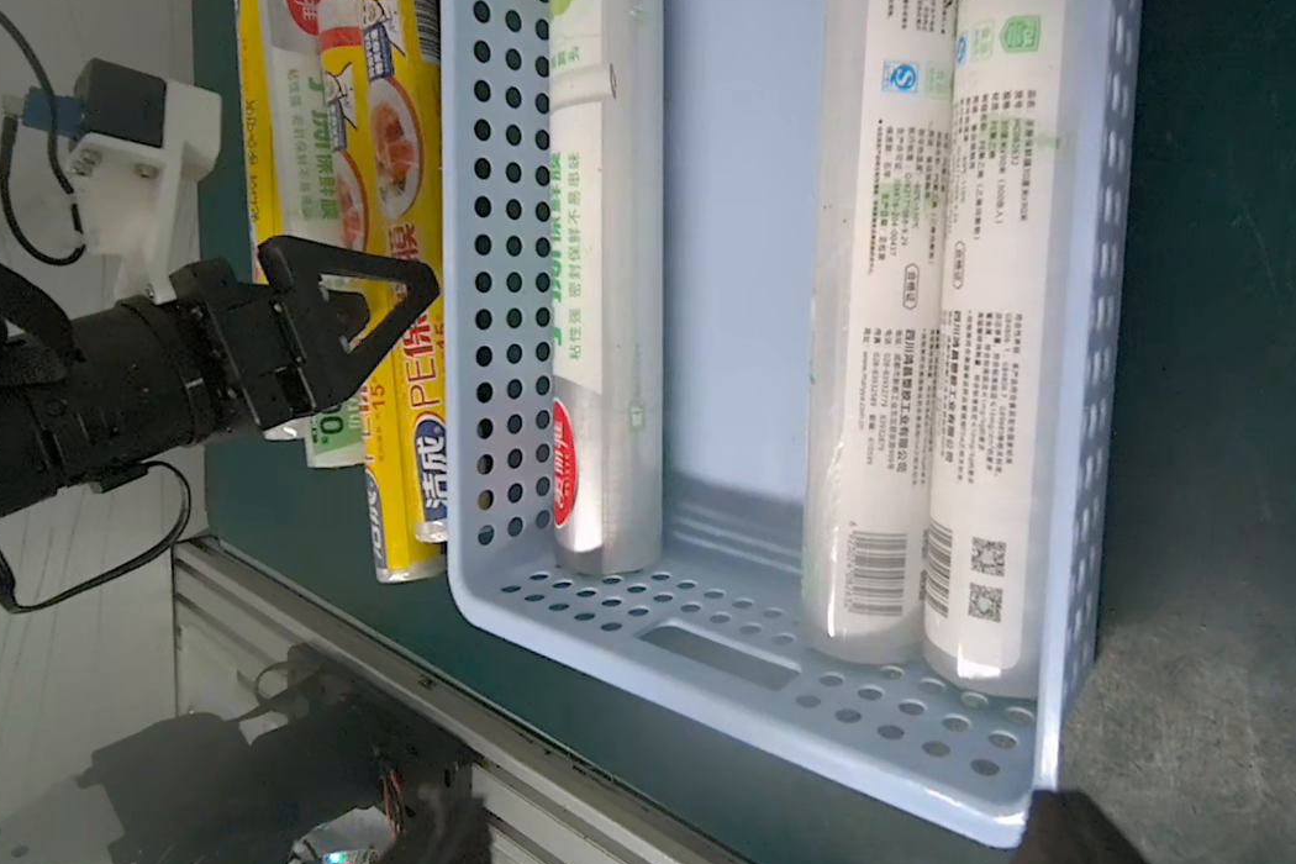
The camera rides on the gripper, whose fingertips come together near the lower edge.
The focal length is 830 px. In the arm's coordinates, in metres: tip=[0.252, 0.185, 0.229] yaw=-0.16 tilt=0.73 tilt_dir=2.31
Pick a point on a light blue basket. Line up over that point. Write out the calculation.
Light blue basket: pixel (691, 635)
Where the gripper would land: (1081, 583)
Offset right in the image ~ -0.147 m
Offset up in the image ~ -0.048 m
Image right, in the arm's axes = (cos(yaw), sin(yaw)) = (cos(-0.16), sin(-0.16)) = (0.987, -0.159)
Image up, in the arm's axes = (-sin(yaw), cos(yaw)) = (0.159, 0.987)
Move = offset right * image right + offset up * image up = -0.147 * (0.987, -0.159) + (-0.048) * (0.159, 0.987) = (-0.153, -0.024) m
Goal = tip + move = (0.252, 0.185) + (-0.153, -0.024) = (0.099, 0.161) m
Distance to move = sqrt((-0.153)**2 + (-0.024)**2) = 0.155 m
Already lined up (within 0.02 m)? 0.155 >= 0.02, so no
